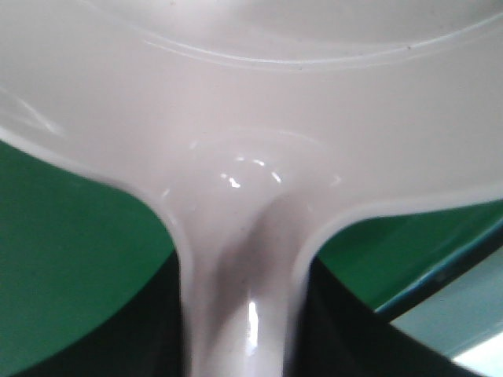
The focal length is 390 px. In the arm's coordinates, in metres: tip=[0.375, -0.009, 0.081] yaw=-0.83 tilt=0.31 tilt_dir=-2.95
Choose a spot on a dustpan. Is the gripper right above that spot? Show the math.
Dustpan: pixel (236, 315)
Where the gripper would land: (242, 268)
Offset right in the picture ≈ 0.002 m
Offset up in the picture ≈ 0.006 m (as if seen from straight overhead; perspective puts the point's pixel below the landing spot)
Picture right, in the arm's axes = (cos(yaw), sin(yaw)) = (cos(-0.83), sin(-0.83)) = (0.675, -0.738)
Picture up, in the arm's axes = (-sin(yaw), cos(yaw)) = (0.738, 0.675)
Move = offset right × picture right + offset up × picture up = 0.002 × (0.675, -0.738) + 0.006 × (0.738, 0.675) = (0.006, 0.003) m
New position = tip + move = (0.375, -0.009) + (0.006, 0.003) = (0.381, -0.006) m
Distance to move = √(0.006² + 0.003²) = 0.007 m
Lined up (within 0.02 m)? 0.007 < 0.02, so yes
